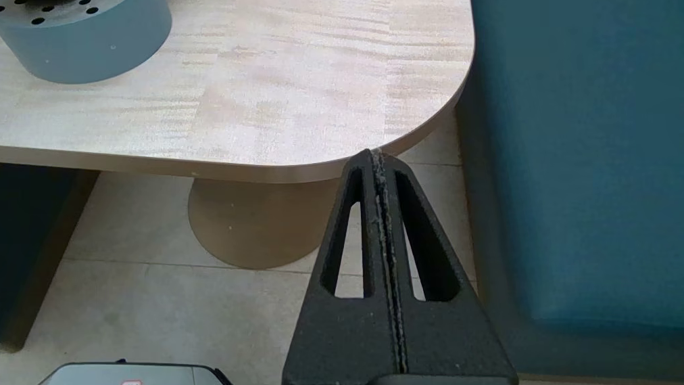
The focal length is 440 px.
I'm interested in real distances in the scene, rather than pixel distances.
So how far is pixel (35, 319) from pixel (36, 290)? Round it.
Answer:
8 centimetres.
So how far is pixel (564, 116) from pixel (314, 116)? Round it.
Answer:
57 centimetres.
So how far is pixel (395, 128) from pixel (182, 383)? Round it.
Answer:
59 centimetres.
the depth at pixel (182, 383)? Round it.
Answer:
68 centimetres.
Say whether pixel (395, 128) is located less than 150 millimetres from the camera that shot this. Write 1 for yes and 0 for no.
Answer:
0
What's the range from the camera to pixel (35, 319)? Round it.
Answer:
94 centimetres.
